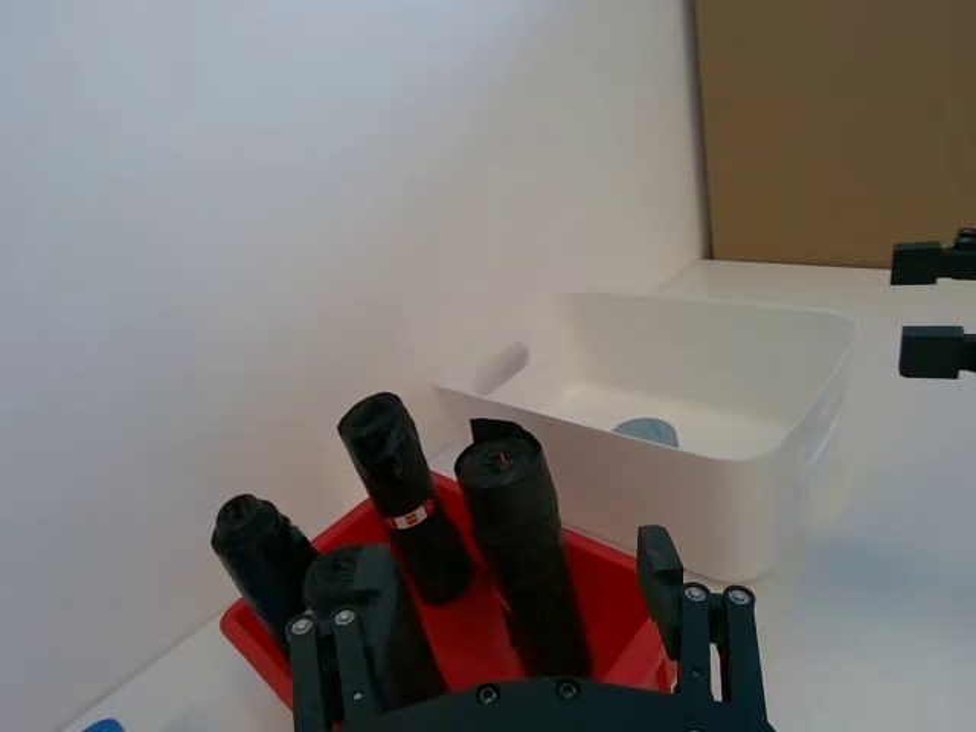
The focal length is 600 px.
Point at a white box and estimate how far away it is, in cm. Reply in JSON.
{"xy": [748, 380], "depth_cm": 51.4}
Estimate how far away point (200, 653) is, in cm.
45.5
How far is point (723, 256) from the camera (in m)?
0.883
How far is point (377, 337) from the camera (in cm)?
54.5
